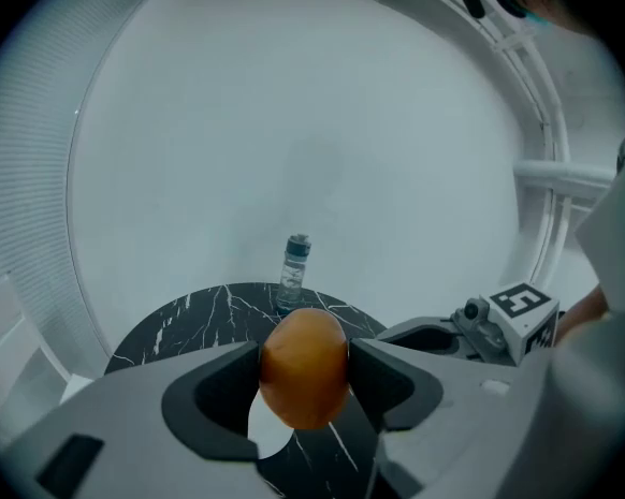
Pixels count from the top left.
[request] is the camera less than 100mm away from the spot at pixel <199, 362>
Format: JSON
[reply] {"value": true}
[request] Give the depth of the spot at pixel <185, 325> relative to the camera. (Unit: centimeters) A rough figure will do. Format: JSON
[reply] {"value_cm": 33}
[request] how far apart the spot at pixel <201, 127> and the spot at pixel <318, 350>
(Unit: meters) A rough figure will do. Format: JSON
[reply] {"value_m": 0.87}
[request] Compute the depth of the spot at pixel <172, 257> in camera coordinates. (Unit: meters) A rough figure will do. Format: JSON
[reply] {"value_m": 0.60}
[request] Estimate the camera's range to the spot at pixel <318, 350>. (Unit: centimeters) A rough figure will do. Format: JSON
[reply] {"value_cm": 9}
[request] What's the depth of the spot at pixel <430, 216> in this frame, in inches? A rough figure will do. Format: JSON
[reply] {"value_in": 30}
